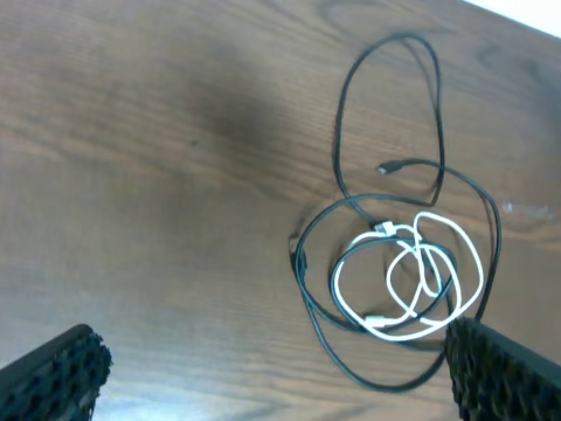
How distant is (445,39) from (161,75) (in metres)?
0.377

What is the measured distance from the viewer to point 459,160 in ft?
1.497

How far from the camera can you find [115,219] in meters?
0.311

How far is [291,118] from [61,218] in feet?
0.761

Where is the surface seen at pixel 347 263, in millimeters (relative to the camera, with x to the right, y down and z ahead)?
(65, 52, 372)

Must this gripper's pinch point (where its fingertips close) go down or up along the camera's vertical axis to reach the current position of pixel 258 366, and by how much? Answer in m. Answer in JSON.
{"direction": "down", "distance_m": 0.098}

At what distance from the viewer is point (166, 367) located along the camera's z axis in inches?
11.65

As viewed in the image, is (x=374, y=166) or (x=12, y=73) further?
(x=374, y=166)

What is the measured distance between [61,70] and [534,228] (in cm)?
54.4

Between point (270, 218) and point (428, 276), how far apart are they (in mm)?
181

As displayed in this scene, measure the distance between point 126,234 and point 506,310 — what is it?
15.90 inches

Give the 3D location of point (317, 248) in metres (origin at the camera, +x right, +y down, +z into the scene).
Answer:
(0.035, 0.036, 0.365)

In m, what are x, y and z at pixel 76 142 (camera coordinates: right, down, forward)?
(-0.173, -0.058, 0.316)

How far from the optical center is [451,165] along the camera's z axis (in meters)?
0.450

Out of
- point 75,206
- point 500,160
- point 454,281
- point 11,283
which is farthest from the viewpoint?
point 500,160

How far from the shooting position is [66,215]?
0.983ft

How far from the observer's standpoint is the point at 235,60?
0.389 m

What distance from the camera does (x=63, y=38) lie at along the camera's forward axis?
13.20 inches

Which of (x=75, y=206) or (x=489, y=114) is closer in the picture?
(x=75, y=206)

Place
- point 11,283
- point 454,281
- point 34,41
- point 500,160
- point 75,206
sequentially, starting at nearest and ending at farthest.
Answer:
point 11,283 < point 75,206 < point 34,41 < point 454,281 < point 500,160

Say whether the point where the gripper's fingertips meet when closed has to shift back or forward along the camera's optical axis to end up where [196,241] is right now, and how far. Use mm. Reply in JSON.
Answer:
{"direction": "forward", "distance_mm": 234}

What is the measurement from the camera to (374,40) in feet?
1.515

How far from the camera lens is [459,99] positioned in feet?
1.586

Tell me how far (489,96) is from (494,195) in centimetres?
14.1

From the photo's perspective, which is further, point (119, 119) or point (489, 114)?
point (489, 114)

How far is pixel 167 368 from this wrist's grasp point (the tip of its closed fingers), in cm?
23.7

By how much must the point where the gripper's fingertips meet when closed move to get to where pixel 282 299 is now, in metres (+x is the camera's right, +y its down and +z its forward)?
(0.004, 0.046, 0.246)
